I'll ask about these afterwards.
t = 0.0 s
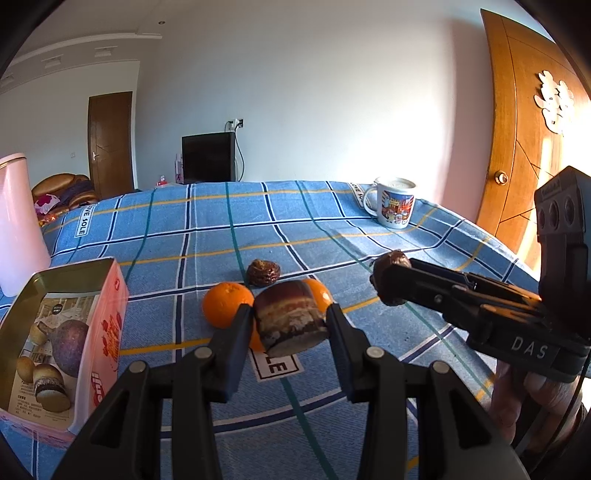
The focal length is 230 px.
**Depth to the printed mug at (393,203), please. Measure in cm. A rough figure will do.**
42 cm.

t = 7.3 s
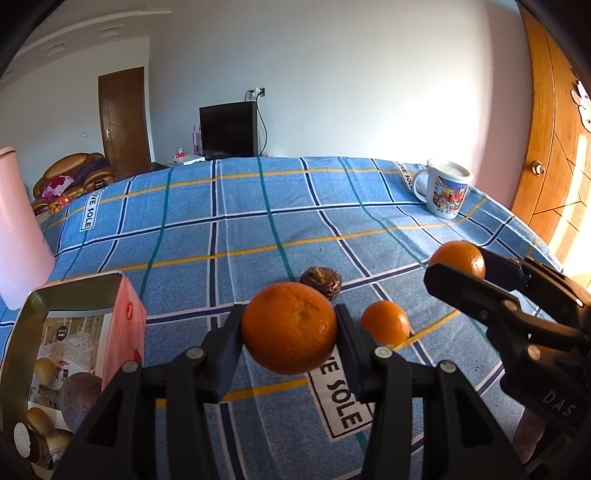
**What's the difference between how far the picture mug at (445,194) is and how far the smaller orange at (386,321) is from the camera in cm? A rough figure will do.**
18 cm.

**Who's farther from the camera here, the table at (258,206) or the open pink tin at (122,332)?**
The table.

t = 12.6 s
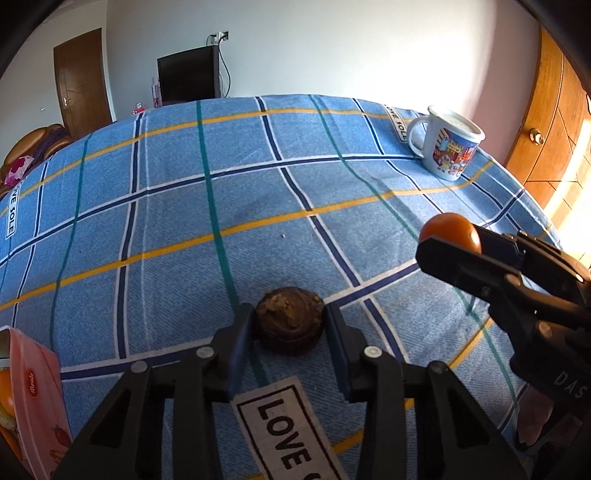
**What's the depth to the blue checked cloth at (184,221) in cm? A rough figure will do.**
17 cm.

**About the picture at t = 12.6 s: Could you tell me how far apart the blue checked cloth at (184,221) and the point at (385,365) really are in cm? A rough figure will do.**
17 cm.

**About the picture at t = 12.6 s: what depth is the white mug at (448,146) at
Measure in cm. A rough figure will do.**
23 cm.

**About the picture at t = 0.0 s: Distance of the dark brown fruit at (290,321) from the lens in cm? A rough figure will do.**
10 cm.

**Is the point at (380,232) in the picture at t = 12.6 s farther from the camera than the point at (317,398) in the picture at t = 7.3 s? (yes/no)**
Yes.

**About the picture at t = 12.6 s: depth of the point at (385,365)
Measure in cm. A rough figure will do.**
7 cm.

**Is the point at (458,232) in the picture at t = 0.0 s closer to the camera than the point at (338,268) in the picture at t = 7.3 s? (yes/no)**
No.

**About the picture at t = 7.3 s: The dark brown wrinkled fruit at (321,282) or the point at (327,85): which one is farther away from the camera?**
The point at (327,85).

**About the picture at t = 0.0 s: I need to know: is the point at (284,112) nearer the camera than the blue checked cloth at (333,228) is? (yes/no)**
No.

